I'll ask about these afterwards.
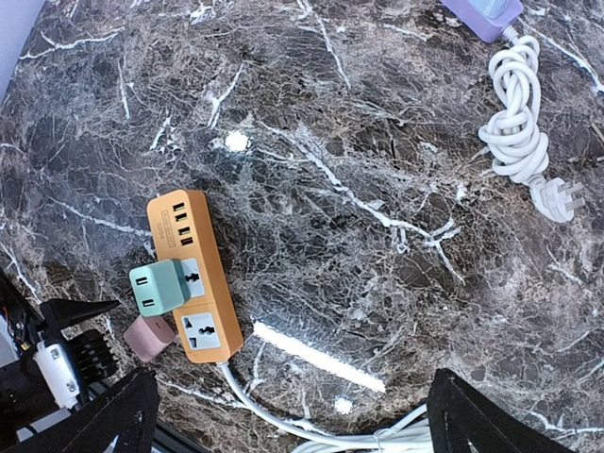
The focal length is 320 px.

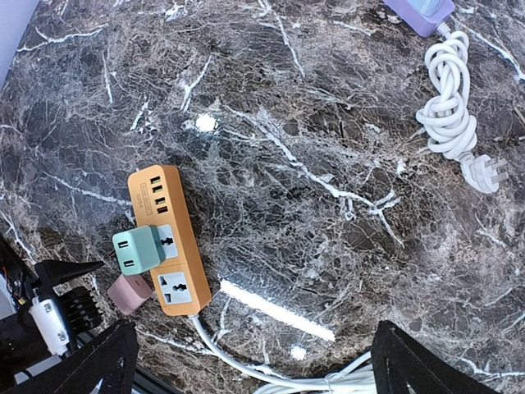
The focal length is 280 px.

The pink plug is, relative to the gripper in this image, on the left.
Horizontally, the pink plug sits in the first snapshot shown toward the left.
